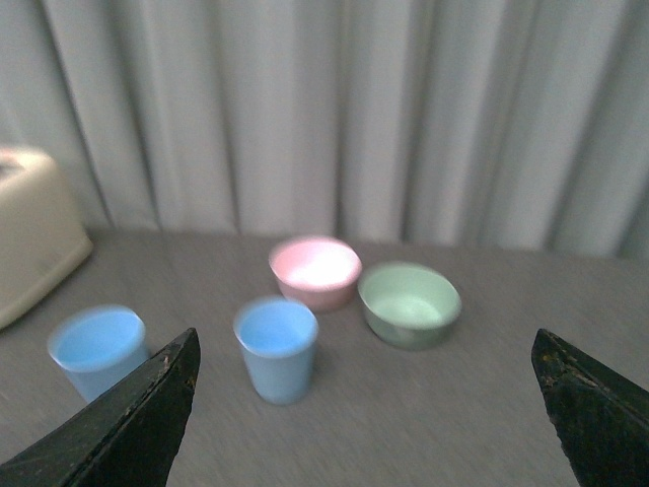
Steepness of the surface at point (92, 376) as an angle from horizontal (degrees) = 82
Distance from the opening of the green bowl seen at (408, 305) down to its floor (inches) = 1.8
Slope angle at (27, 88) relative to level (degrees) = 85
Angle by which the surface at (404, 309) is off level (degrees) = 9
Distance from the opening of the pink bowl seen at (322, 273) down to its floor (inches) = 1.7
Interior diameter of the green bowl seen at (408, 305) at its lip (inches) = 4.3
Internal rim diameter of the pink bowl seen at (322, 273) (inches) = 4.5
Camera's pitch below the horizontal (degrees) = 31
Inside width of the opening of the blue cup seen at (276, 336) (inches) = 2.8
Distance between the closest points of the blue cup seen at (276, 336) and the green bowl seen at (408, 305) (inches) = 3.3
